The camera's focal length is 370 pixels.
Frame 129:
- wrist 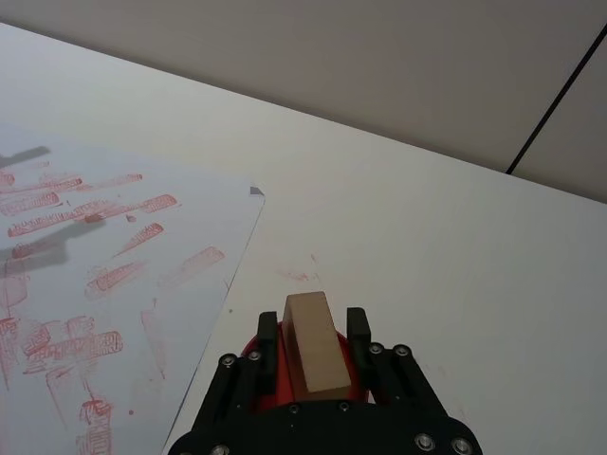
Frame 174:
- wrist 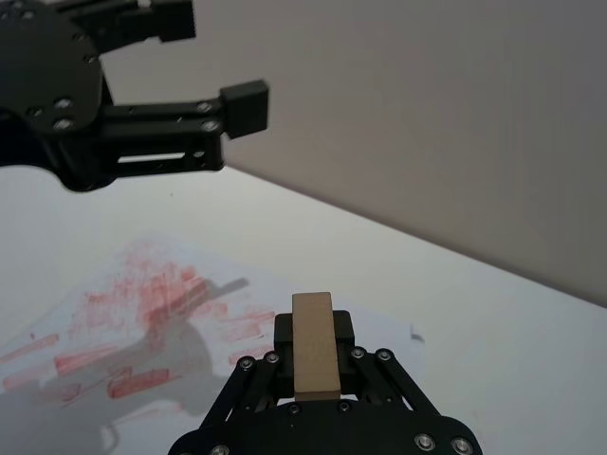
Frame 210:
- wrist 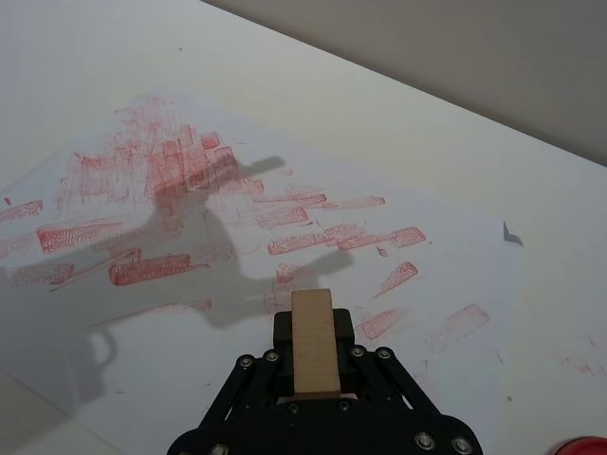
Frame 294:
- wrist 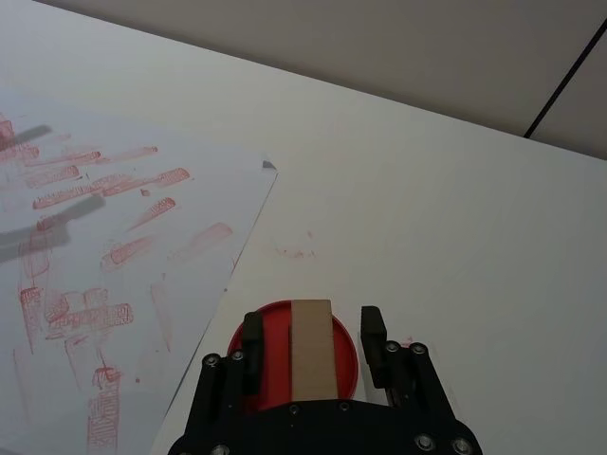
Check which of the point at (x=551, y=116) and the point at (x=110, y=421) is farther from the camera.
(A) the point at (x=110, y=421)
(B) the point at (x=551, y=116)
B

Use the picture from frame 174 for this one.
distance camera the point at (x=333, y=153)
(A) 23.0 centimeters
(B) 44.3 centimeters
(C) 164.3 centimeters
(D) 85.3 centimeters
B

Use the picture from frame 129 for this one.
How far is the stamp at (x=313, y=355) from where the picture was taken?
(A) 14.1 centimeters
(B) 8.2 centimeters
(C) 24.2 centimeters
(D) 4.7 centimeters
A

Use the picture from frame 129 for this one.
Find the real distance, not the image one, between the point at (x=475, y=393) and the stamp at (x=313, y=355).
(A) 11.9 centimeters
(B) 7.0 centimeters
A

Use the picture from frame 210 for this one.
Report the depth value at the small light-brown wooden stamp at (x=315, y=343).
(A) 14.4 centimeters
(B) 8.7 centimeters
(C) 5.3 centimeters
A

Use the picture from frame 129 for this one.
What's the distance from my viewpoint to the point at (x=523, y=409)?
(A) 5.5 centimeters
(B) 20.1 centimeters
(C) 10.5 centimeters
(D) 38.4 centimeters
B

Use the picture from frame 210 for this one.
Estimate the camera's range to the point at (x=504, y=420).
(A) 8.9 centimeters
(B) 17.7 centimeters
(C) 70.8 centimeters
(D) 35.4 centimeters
B

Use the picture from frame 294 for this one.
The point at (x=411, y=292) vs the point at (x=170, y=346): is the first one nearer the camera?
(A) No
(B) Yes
A

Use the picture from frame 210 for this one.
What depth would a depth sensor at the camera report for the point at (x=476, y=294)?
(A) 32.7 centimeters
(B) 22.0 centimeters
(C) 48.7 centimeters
B

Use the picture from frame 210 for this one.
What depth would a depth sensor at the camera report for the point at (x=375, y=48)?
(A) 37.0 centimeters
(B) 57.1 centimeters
A

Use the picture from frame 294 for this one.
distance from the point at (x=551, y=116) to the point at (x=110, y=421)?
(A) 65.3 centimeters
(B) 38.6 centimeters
B

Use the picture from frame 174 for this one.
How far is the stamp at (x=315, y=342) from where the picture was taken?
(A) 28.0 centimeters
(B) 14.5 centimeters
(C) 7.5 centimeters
B

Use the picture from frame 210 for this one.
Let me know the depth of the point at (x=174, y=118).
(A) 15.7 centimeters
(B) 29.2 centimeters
B

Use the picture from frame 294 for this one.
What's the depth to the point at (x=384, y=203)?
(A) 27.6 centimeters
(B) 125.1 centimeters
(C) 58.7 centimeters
A

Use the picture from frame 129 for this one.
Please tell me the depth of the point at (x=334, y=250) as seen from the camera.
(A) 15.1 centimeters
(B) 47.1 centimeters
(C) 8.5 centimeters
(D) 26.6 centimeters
D

